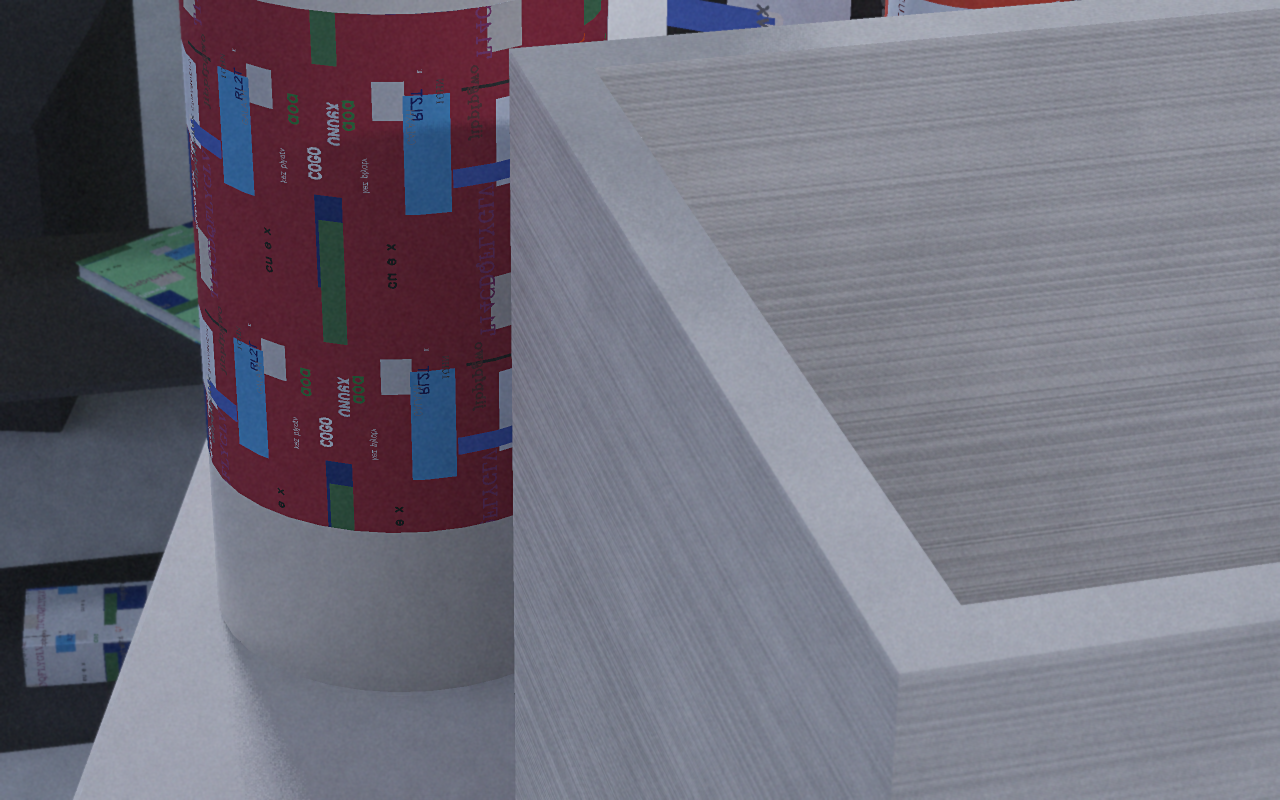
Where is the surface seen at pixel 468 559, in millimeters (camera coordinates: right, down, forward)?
(-36, 34, 617)

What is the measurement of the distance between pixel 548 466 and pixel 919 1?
1.070ft

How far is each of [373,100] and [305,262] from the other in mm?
39

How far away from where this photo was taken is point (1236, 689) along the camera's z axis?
344 millimetres

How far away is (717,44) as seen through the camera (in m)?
0.503

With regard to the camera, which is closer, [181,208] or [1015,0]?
[1015,0]

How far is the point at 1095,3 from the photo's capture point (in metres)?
0.524

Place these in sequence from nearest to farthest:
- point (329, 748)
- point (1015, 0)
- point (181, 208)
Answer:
point (329, 748)
point (1015, 0)
point (181, 208)

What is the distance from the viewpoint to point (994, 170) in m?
0.523

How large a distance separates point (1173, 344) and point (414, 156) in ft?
0.496

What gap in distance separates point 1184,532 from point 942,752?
24.6 cm

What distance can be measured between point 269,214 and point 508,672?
0.119 m

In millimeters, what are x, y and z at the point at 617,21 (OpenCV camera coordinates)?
(-8, -129, 991)

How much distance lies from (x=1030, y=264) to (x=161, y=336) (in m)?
1.613

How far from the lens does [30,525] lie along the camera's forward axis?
2438 millimetres

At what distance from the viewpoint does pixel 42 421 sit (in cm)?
257.2

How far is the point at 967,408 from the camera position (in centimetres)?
54.5

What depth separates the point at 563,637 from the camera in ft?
1.677

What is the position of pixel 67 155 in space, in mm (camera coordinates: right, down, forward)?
(-504, -215, 2561)

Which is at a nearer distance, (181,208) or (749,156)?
(749,156)

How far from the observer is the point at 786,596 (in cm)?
37.1

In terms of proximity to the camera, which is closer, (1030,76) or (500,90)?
(1030,76)

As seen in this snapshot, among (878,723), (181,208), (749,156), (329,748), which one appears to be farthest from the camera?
(181,208)
